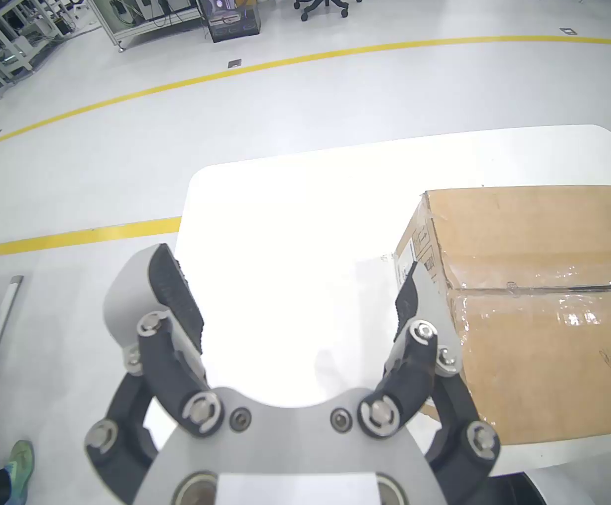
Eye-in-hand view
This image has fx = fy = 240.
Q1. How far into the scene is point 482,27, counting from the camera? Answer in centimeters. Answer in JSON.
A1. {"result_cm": 192.0}

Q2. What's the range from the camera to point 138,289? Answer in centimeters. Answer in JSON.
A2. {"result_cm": 8.5}

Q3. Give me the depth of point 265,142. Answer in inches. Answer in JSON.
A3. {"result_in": 57.8}

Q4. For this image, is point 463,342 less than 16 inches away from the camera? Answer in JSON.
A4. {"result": true}

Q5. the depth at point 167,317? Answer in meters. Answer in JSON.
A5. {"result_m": 0.083}

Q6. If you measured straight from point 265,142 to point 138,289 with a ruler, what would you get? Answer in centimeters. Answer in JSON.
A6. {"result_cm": 156.2}

